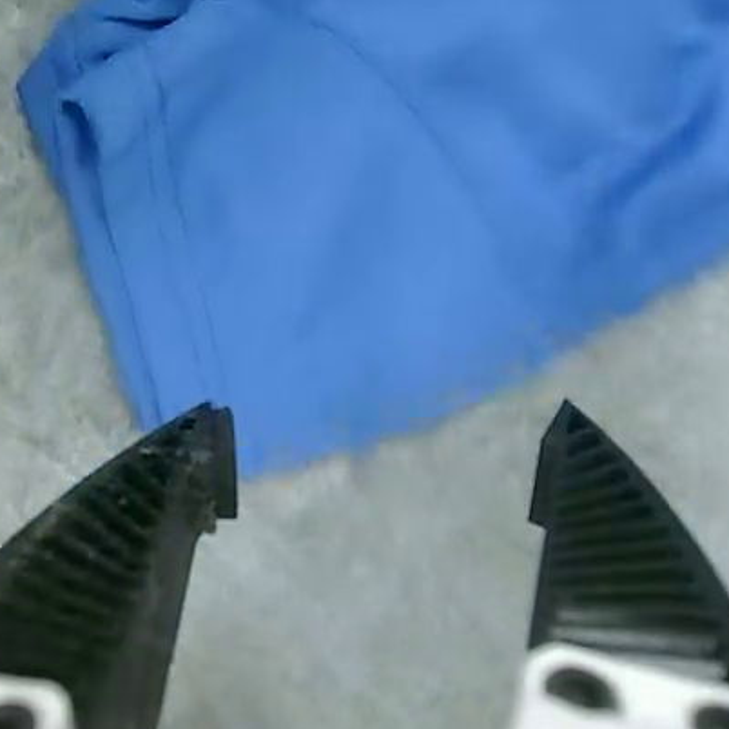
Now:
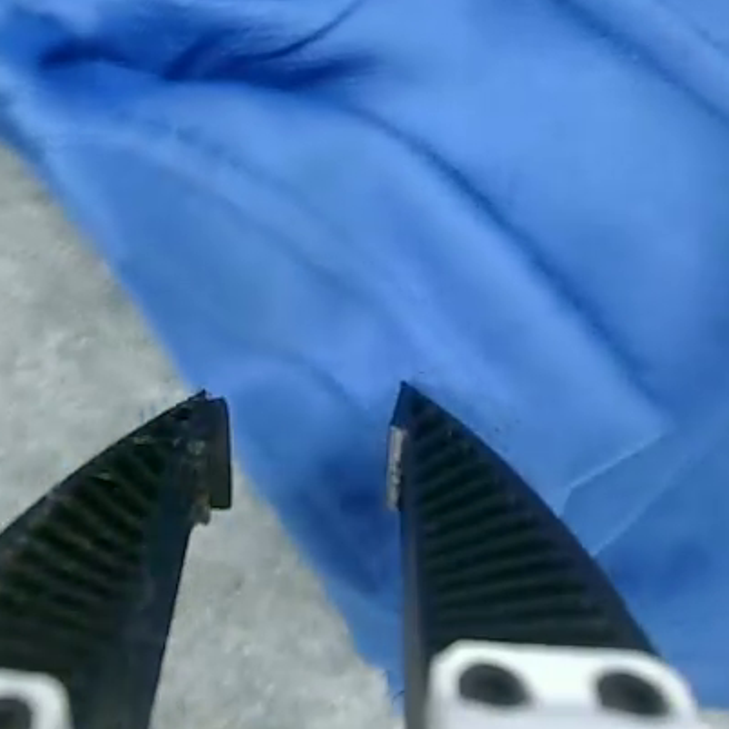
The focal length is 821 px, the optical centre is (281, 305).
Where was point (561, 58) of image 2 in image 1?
out of view
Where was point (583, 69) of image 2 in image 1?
out of view
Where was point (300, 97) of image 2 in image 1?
out of view
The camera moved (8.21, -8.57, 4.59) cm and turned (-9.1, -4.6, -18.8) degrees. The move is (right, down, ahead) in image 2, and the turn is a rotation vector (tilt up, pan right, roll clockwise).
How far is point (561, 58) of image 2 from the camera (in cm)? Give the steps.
In image 1: out of view, so can't triangulate
Depth ~ 12.2 cm
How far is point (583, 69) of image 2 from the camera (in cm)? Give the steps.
In image 1: out of view, so can't triangulate
Depth ~ 12.2 cm
